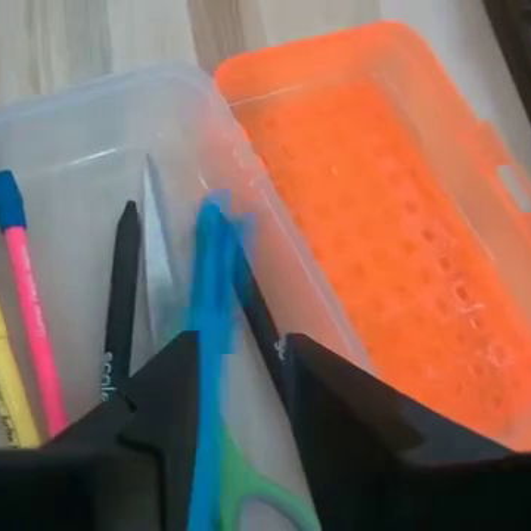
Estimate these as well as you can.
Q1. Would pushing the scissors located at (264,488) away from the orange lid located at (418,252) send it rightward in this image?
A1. no

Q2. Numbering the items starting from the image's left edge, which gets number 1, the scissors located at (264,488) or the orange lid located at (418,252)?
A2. the scissors

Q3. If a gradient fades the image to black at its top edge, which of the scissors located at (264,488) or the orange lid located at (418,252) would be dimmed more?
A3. the orange lid

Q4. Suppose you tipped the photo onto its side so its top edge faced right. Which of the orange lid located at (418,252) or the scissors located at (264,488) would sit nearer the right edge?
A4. the orange lid

